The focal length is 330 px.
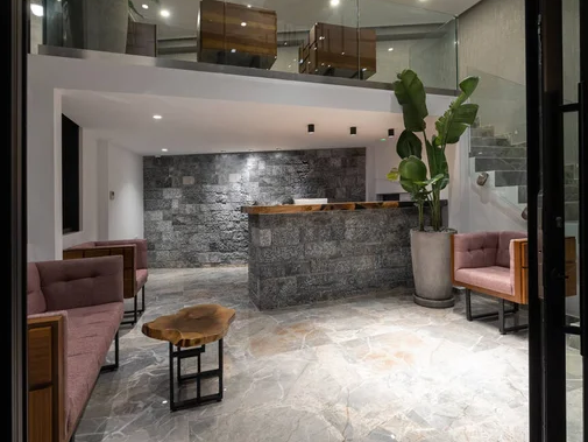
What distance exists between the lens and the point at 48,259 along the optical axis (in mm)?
3000

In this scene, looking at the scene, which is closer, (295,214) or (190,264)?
(295,214)

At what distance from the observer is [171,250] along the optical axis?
6808 millimetres

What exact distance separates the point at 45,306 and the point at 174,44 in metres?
2.84

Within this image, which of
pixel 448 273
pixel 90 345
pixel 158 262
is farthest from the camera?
pixel 158 262

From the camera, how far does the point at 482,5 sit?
493cm

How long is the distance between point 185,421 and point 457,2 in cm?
639

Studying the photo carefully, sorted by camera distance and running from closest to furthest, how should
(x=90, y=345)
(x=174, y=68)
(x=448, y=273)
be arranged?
(x=90, y=345)
(x=174, y=68)
(x=448, y=273)

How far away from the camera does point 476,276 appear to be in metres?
3.29

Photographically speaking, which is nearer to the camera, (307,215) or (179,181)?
(307,215)

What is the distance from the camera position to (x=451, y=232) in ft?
12.7

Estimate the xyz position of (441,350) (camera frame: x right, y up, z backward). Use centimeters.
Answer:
(124, -108, -273)

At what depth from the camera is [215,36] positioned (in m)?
3.60

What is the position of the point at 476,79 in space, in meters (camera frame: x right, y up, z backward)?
(1.90, 1.46, -3.36)

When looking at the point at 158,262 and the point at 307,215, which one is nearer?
the point at 307,215

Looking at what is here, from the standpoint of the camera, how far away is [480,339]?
9.65ft

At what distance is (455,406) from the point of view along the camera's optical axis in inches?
77.0

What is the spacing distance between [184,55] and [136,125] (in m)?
1.30

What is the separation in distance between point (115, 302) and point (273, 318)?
5.30 feet

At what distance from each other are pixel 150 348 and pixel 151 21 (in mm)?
3360

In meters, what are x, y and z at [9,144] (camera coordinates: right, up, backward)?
(-0.50, 0.14, -0.59)

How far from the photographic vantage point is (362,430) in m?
1.76

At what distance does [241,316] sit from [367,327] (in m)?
1.38
